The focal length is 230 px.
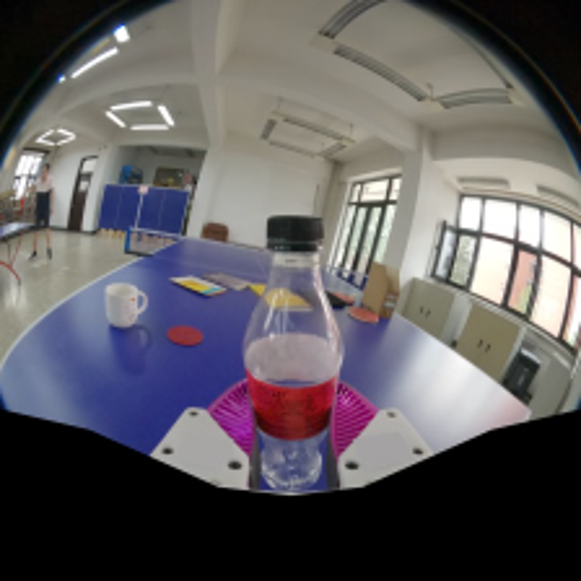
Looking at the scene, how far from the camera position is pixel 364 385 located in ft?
1.581

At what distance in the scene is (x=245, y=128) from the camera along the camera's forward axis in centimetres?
483.5

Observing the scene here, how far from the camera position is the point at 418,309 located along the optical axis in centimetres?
314.4

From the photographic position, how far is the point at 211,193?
5445 mm

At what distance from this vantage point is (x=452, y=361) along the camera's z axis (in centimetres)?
70.2

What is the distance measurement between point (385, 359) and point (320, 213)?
6.630 m

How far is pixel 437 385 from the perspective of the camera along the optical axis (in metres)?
0.514

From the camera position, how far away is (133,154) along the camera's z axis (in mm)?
5733

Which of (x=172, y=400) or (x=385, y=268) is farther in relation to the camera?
(x=385, y=268)

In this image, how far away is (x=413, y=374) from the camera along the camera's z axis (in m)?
0.564

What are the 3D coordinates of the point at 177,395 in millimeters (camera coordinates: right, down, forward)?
(-188, 176, 313)

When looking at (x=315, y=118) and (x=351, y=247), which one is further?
(x=351, y=247)

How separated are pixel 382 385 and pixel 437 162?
4023 mm

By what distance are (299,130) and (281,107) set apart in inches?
46.41

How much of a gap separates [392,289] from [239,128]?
607.2 cm

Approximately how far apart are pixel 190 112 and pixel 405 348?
632.8 cm

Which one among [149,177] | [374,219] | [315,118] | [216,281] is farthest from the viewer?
[149,177]

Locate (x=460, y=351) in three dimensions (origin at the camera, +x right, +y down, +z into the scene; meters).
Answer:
(2.267, 0.824, 2.304)

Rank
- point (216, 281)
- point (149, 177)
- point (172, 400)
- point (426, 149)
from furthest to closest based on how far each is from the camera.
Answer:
1. point (149, 177)
2. point (426, 149)
3. point (216, 281)
4. point (172, 400)

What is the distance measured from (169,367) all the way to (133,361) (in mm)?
79

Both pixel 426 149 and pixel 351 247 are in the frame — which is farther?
pixel 351 247

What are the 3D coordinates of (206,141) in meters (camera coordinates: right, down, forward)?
(-2.461, -4.316, 5.200)

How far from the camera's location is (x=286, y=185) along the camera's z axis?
20.343 feet
